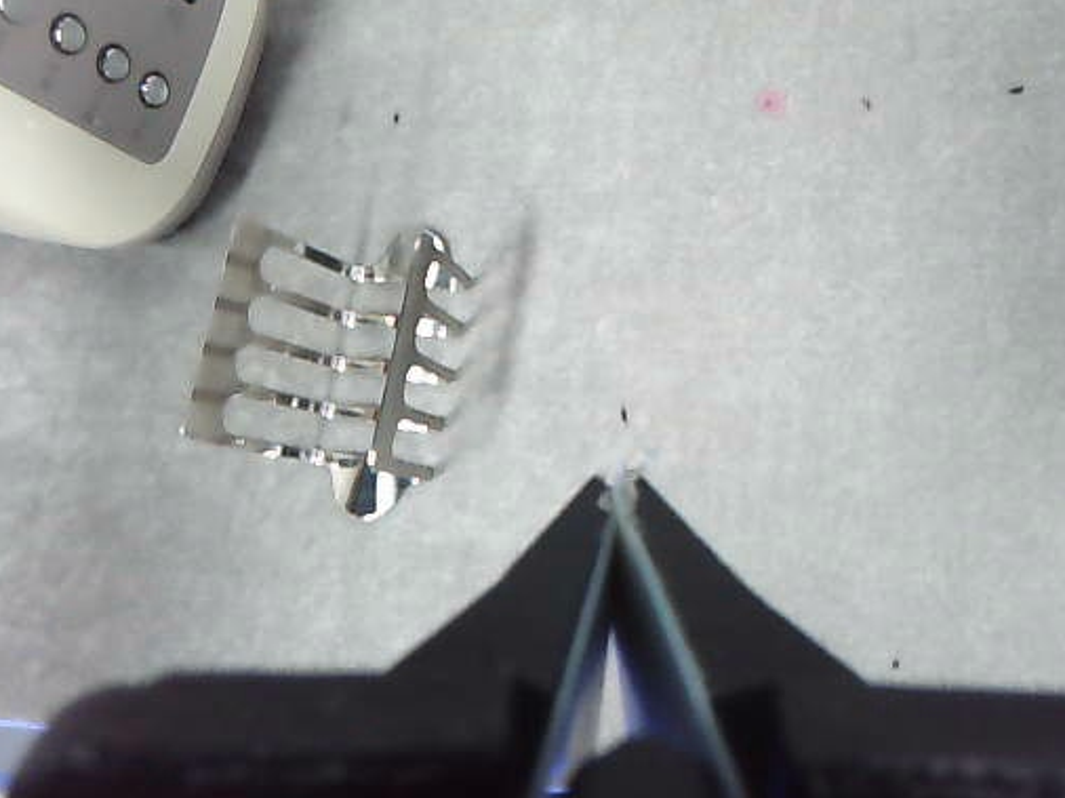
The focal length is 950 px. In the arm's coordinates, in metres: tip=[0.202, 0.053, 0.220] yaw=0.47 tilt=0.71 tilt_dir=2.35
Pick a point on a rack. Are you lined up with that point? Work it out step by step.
Rack: pixel (346, 365)
Where the gripper would land if lowered vertically: (779, 561)
Error right in the picture ≈ -0.167 m
Error up in the picture ≈ 0.075 m
Picture right, in the arm's axes = (cos(yaw), sin(yaw)) = (cos(0.47), sin(0.47)) = (0.892, 0.453)
Picture up, in the arm's axes = (-sin(yaw), cos(yaw)) = (-0.453, 0.892)
Move = error right · picture right + error up · picture up = -0.167 · (0.892, 0.453) + 0.075 · (-0.453, 0.892) = (-0.183, -0.009) m
Goal = tip + move = (0.202, 0.053) + (-0.183, -0.009) = (0.019, 0.044) m
Length of the move = √((-0.183)² + (-0.009)²) = 0.183 m
Lined up (within 0.02 m)? 0.183 ≥ 0.02, so no
